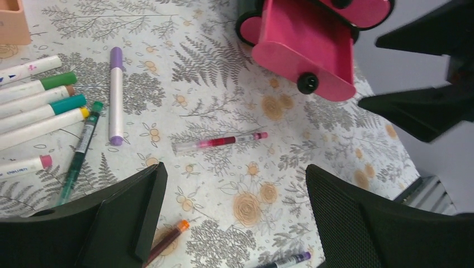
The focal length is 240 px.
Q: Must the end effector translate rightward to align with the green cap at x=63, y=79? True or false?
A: False
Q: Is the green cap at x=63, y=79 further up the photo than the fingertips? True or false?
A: True
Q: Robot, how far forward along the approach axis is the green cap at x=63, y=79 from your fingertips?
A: Around 5 inches
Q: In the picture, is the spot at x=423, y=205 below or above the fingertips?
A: Below
